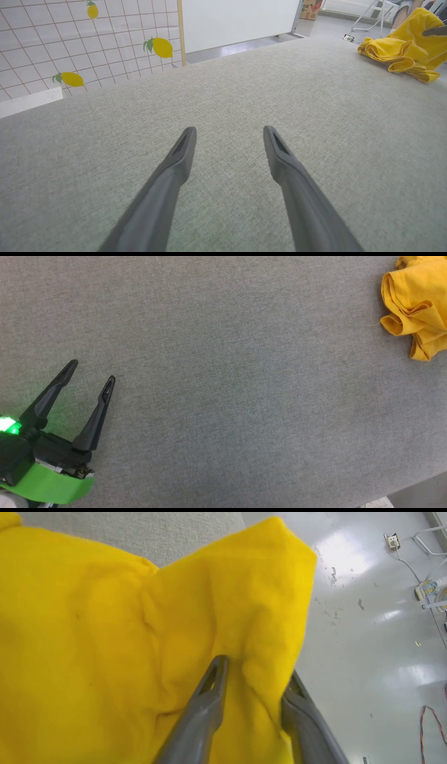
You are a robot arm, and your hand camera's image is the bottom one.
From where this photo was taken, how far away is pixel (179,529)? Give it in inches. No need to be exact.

8 inches.

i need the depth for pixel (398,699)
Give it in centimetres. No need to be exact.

About 101 centimetres from the camera.

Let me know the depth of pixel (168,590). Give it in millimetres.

Its depth is about 102 millimetres.

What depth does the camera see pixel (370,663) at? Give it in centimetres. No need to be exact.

Maybe 96 centimetres.

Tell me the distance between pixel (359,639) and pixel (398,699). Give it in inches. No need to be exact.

It's about 14 inches.

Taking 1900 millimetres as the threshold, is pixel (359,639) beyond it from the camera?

No

